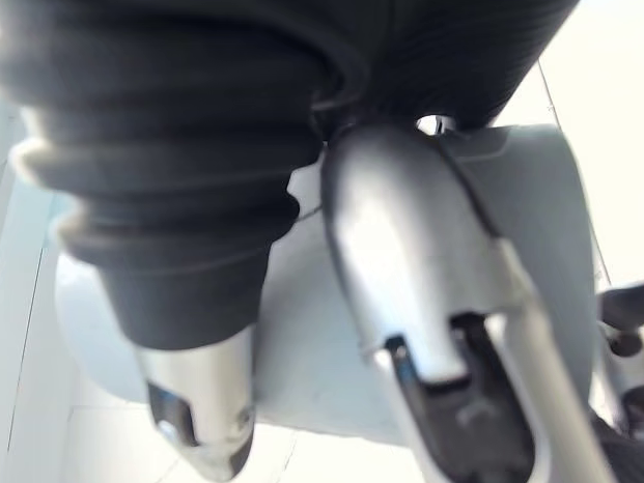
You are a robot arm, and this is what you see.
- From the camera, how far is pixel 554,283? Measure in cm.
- 7.1 cm
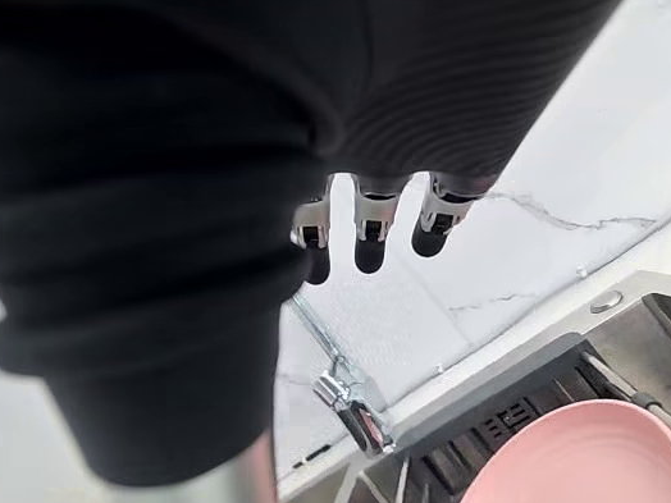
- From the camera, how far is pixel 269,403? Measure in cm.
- 7.2 cm
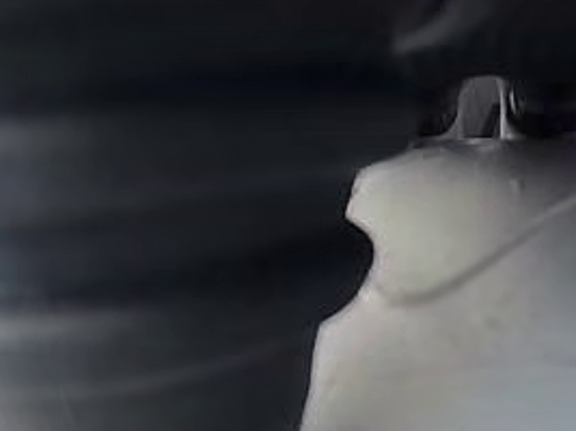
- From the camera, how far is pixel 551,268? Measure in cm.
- 7.9 cm
